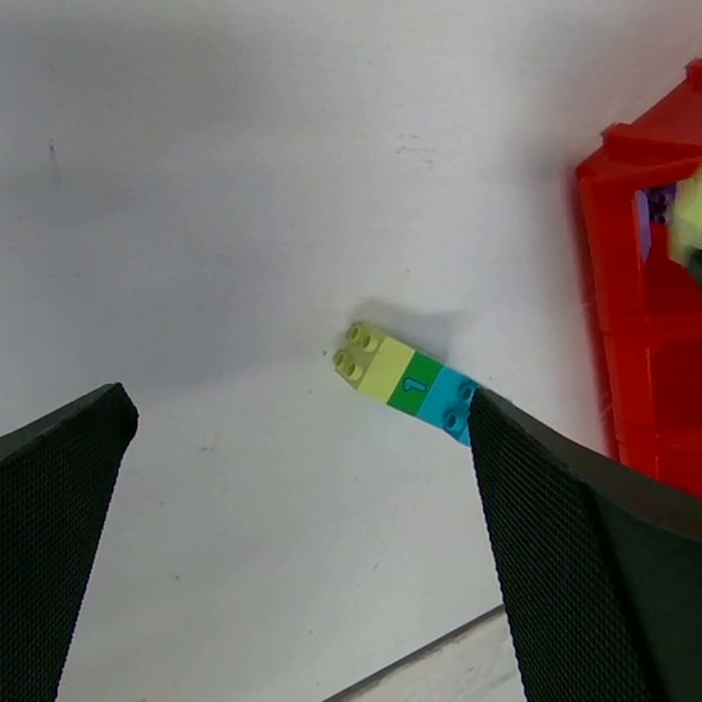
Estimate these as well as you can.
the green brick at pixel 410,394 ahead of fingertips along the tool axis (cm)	9.5
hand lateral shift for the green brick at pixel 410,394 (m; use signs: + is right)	0.050
